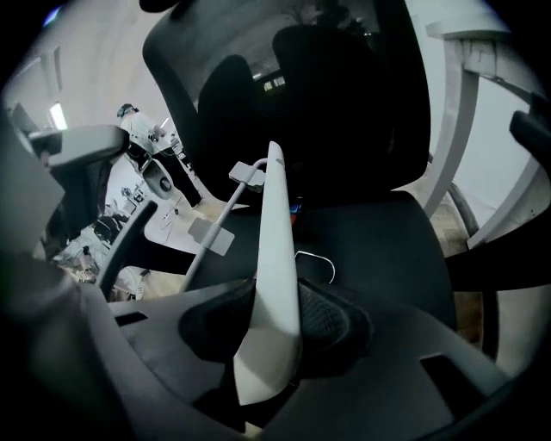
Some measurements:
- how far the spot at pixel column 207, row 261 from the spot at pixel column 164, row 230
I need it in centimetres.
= 201.2
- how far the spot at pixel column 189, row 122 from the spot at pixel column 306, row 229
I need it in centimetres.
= 32.0
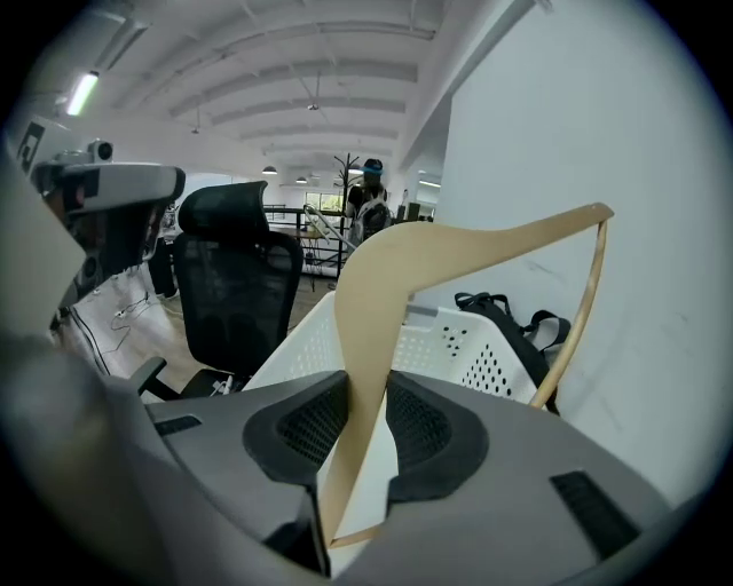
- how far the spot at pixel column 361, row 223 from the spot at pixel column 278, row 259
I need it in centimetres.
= 112.8
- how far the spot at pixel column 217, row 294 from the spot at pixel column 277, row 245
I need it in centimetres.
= 28.1
